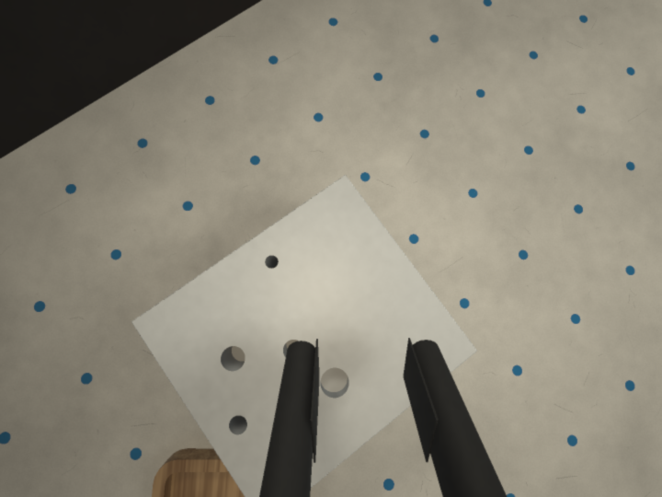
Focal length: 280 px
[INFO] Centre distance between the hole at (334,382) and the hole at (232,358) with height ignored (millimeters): 46 millimetres
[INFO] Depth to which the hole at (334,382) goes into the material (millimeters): 6 millimetres
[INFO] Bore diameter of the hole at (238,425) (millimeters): 8 millimetres
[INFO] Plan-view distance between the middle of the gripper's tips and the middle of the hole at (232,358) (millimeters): 53 millimetres
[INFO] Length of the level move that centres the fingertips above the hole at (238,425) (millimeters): 59 millimetres
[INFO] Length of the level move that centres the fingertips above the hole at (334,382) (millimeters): 18 millimetres
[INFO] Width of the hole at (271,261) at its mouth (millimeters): 6 millimetres
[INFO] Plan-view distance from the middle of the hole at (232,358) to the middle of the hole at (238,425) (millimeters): 27 millimetres
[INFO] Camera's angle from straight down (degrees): 7 deg
